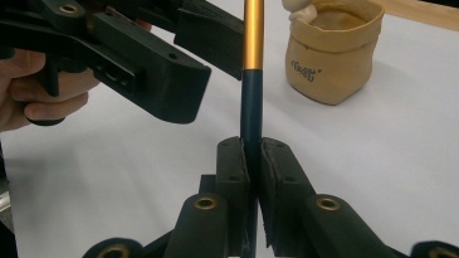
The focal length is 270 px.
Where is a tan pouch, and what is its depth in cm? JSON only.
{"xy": [332, 53], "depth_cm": 23.0}
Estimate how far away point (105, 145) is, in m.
0.289
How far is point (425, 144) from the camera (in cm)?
22.4
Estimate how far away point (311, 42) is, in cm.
23.4
